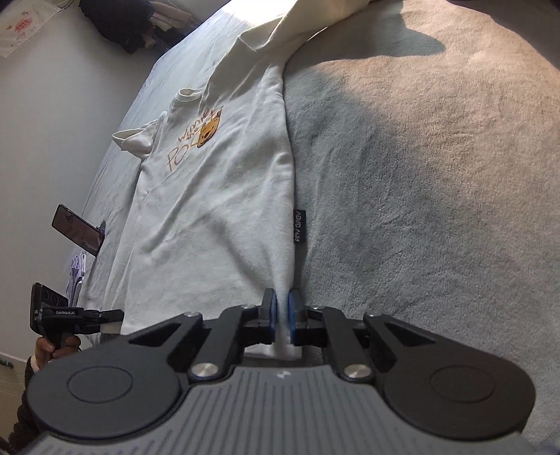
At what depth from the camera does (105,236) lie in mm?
509

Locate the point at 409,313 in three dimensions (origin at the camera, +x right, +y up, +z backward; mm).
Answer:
(60, -38, -108)

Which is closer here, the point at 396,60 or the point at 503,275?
the point at 503,275

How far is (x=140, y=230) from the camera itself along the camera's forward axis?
331mm

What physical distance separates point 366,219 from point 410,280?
0.04 metres

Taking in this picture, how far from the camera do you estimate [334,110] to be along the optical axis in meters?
0.19

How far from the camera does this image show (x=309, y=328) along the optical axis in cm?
9.0

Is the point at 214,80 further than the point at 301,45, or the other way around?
the point at 214,80

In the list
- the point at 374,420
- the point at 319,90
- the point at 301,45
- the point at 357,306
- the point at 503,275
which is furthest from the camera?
the point at 301,45

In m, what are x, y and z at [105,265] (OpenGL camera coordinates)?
(-0.352, -0.066, -0.434)

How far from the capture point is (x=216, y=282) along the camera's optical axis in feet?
0.59

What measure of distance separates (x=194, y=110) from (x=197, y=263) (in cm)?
28.9

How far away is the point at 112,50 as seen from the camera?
162.6 centimetres

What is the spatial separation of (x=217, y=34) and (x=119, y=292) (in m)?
0.78

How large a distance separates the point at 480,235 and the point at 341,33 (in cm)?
25.9

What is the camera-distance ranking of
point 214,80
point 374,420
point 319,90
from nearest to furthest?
point 374,420
point 319,90
point 214,80

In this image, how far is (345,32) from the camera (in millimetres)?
220

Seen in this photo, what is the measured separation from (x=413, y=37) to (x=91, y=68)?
2.57m

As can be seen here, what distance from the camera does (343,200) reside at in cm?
15.5

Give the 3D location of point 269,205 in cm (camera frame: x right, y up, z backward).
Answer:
(-0.8, 1.8, -18.1)

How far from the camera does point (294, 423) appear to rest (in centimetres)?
4.0

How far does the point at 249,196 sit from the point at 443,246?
0.473ft

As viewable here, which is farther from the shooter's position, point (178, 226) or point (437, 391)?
point (178, 226)
